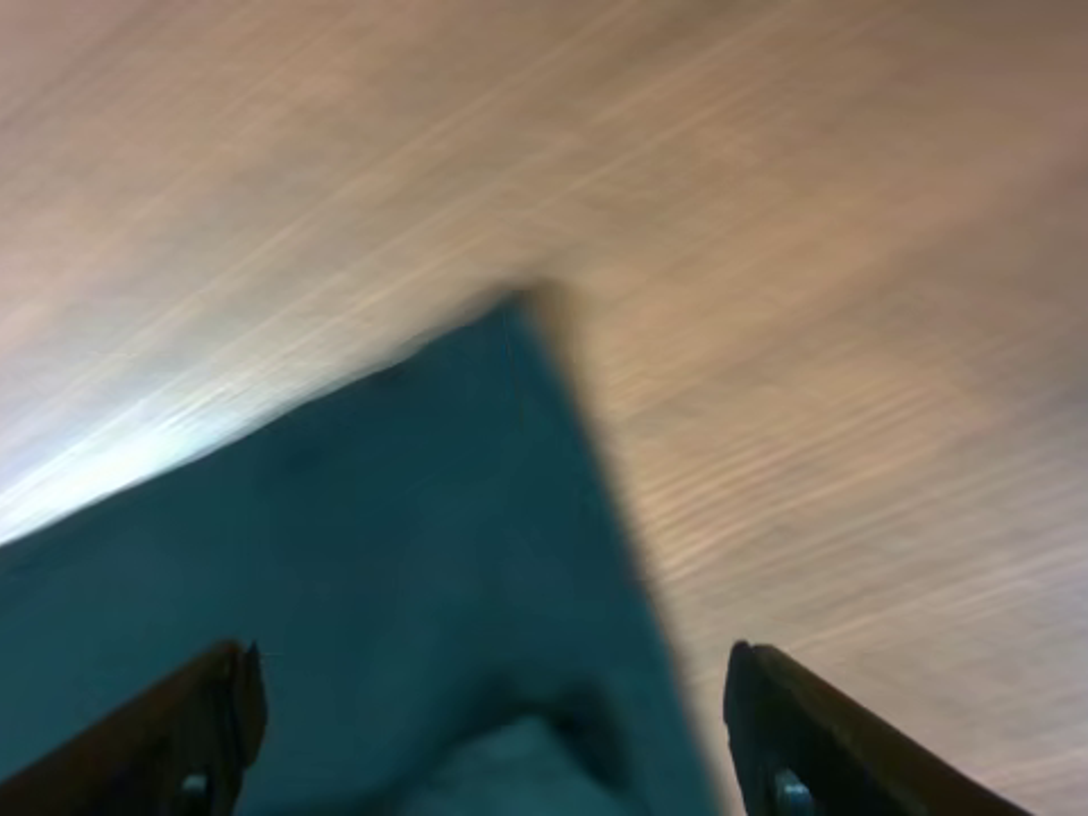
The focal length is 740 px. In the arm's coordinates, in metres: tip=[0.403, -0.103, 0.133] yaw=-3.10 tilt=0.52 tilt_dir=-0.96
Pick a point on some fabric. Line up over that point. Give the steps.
Fabric: pixel (388, 540)
Where the gripper would land: (629, 518)
Gap right in the image ~ -0.084 m
Gap up in the image ~ -0.012 m
Image right, in the arm's axes = (cos(yaw), sin(yaw)) = (cos(-3.10), sin(-3.10)) = (-0.999, -0.042)
Image up, in the arm's axes = (-sin(yaw), cos(yaw)) = (0.042, -0.999)
Move = gap right * image right + gap up * image up = -0.084 * (-0.999, -0.042) + (-0.012) * (0.042, -0.999) = (0.083, 0.016) m
Target = tip + move = (0.403, -0.103) + (0.083, 0.016) = (0.486, -0.087) m
Distance to move = sqrt(0.083**2 + 0.016**2) = 0.085 m
Lined up to begin with (within 0.02 m)? 0.085 >= 0.02, so no
